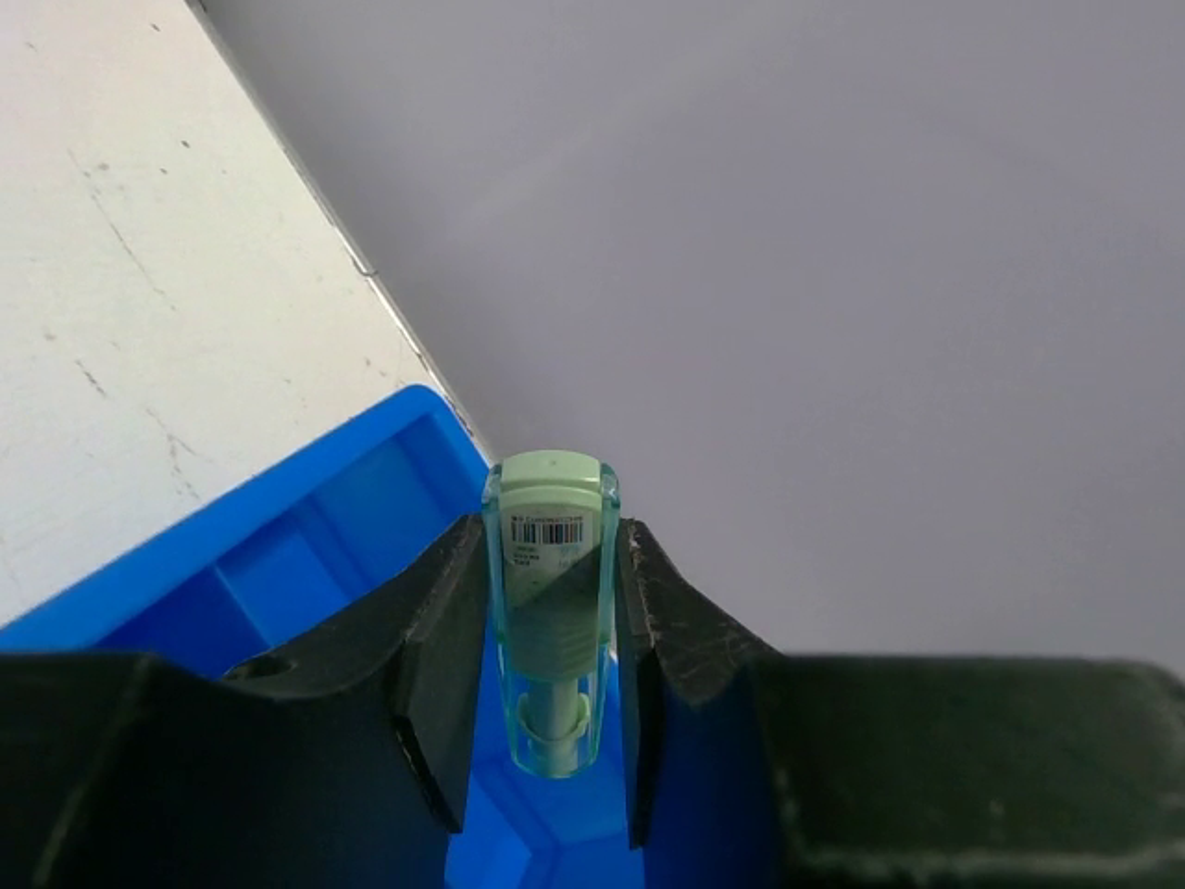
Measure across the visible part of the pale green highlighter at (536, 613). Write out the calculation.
True size ≈ 1.5 cm
Opposite edges: (493, 613), (611, 613)
Apparent size = 611 - 493 = 118 px
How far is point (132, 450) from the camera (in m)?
0.236
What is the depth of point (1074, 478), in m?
0.389
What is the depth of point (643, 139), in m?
0.377
